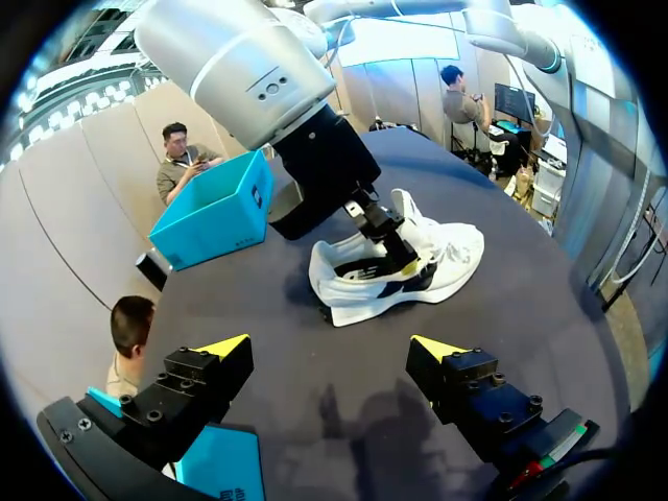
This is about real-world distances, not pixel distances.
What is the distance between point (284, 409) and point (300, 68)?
0.36 meters

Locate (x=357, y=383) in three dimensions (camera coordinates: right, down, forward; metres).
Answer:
(0.033, 0.166, 0.251)

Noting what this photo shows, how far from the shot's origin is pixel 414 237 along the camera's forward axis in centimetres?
25.6

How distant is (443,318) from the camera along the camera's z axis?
0.28 m

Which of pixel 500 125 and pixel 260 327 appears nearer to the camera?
pixel 260 327

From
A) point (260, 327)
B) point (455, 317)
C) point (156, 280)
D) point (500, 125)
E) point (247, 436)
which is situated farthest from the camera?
point (500, 125)

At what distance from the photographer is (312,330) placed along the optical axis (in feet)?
1.06

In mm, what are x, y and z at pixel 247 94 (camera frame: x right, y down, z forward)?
(-55, -105, 108)

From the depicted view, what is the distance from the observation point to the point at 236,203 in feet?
1.40

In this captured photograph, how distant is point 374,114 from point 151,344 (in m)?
2.41

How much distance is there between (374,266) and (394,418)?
21.6 centimetres

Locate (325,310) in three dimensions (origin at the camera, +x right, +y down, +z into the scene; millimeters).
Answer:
(-11, 86, 343)

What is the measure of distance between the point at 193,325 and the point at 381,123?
198.9 cm

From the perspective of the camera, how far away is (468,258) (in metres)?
0.28

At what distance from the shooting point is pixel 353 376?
0.852ft

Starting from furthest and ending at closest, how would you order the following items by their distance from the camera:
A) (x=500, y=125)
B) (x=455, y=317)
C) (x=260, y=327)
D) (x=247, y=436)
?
(x=500, y=125)
(x=260, y=327)
(x=455, y=317)
(x=247, y=436)

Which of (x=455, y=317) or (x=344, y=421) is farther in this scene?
(x=455, y=317)

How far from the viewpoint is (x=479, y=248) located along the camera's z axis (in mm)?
288

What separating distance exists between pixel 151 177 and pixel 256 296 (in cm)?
230.1

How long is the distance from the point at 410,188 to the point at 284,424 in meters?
0.57

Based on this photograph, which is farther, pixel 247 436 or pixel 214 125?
pixel 214 125

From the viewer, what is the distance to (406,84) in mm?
1589

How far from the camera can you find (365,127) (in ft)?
6.65
